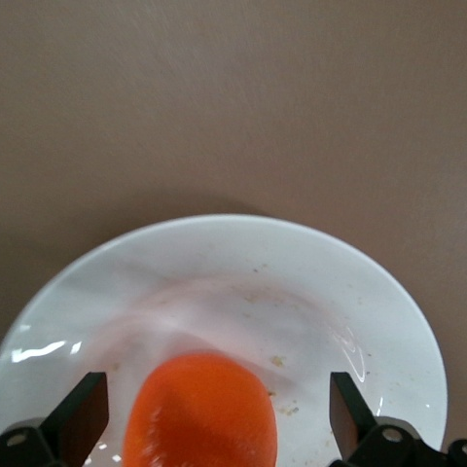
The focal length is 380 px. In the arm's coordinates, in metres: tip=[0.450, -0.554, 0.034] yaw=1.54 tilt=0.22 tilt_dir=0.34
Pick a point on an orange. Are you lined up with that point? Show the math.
Orange: pixel (201, 413)
Spot straight below the gripper: (217, 332)
Error right in the picture ≈ -0.009 m
Error up in the picture ≈ -0.015 m
Picture right, in the arm's axes = (cos(yaw), sin(yaw)) = (cos(1.54), sin(1.54)) = (0.031, 1.000)
Picture up, in the arm's axes = (-sin(yaw), cos(yaw)) = (-1.000, 0.031)
Move = error right * picture right + error up * picture up = -0.009 * (0.031, 1.000) + (-0.015) * (-1.000, 0.031) = (0.015, -0.009) m
New position = tip + move = (0.450, -0.554) + (0.015, -0.009) = (0.465, -0.563) m
Distance to move = sqrt(0.015^2 + (-0.009)^2) = 0.017 m
Lined up (within 0.02 m)? 0.017 < 0.02, so yes
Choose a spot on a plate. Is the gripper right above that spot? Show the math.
Plate: pixel (221, 263)
Spot straight below the gripper: (217, 332)
Error right in the picture ≈ 0.004 m
Error up in the picture ≈ 0.043 m
Picture right, in the arm's axes = (cos(yaw), sin(yaw)) = (cos(1.54), sin(1.54)) = (0.031, 1.000)
Picture up, in the arm's axes = (-sin(yaw), cos(yaw)) = (-1.000, 0.031)
Move = error right * picture right + error up * picture up = 0.004 * (0.031, 1.000) + 0.043 * (-1.000, 0.031) = (-0.043, 0.005) m
New position = tip + move = (0.450, -0.554) + (-0.043, 0.005) = (0.407, -0.549) m
Distance to move = sqrt((-0.043)^2 + 0.005^2) = 0.043 m
Lined up (within 0.02 m)? 0.043 >= 0.02, so no
